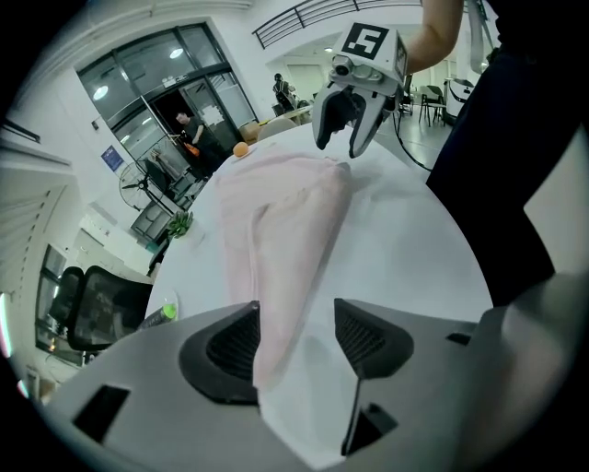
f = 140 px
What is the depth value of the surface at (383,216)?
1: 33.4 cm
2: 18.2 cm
2

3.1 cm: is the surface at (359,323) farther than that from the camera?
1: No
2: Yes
2

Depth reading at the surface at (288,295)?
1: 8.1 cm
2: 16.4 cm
2

